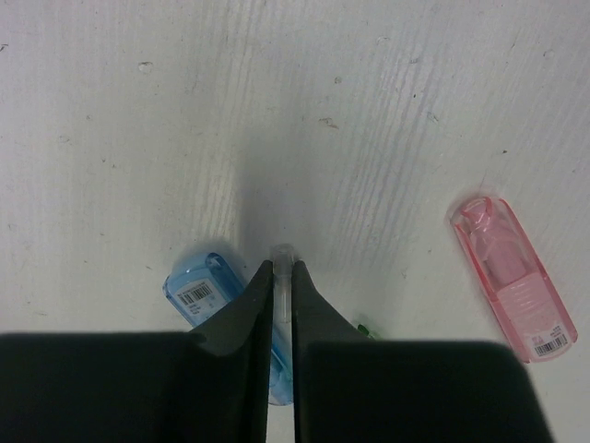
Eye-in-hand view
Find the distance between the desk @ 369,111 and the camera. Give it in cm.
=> 12.6 cm from the camera.
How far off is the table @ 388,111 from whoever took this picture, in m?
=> The camera is 0.126 m from the table @ 388,111.
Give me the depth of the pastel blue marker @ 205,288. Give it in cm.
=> 13.8 cm, roughly.
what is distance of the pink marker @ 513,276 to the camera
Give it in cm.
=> About 14.2 cm.
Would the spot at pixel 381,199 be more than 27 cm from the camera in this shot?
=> No
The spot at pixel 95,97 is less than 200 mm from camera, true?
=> Yes
